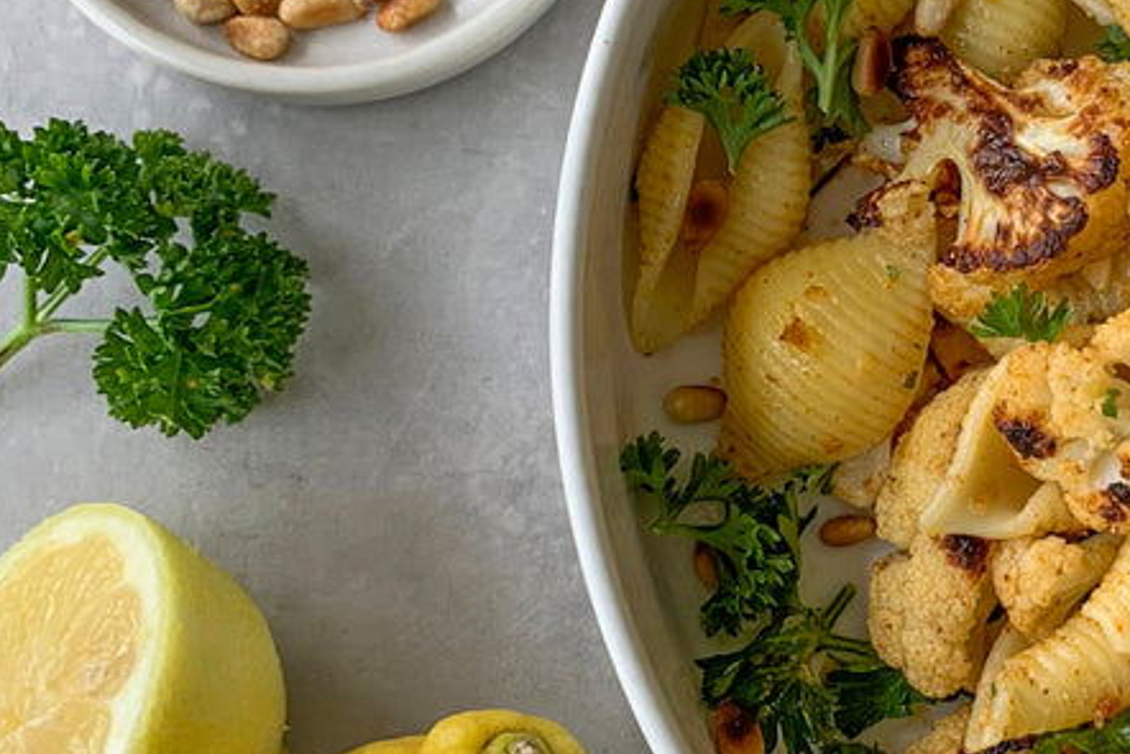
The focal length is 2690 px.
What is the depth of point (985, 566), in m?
0.387
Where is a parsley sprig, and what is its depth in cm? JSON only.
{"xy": [770, 612], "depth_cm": 40.1}
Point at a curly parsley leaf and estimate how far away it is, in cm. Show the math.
Location: (814, 688)
Edge pixels: (704, 658), (890, 719)
Span in pixels = sqrt((890 - 704)**2 + (719 - 658)**2) = 196 px
Physical span ~ 2.9 cm
Distance = focal length * physical span / span in pixels = 2690 * 2.9 / 196 = 39.8 cm
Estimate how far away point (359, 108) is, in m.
0.430
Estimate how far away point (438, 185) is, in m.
0.430
